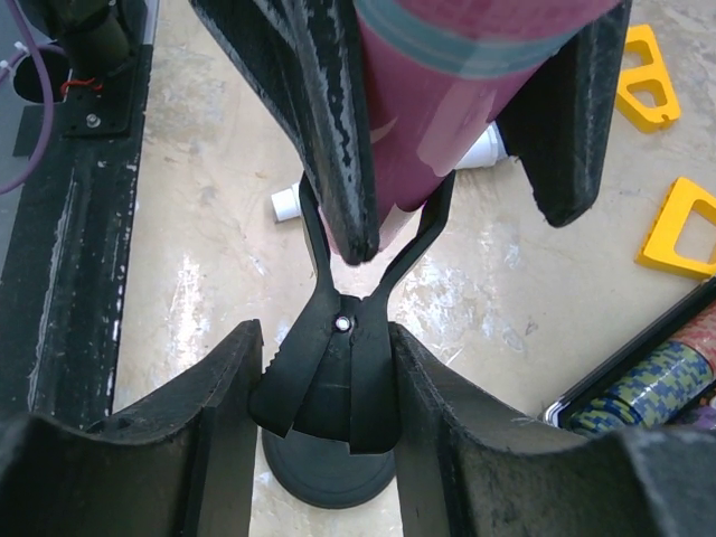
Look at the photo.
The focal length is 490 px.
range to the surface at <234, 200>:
18.0 in.
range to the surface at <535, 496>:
1.8 in.
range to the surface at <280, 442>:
14.1 in.
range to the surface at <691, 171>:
18.8 in.
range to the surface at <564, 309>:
16.5 in.
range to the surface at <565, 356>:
15.8 in.
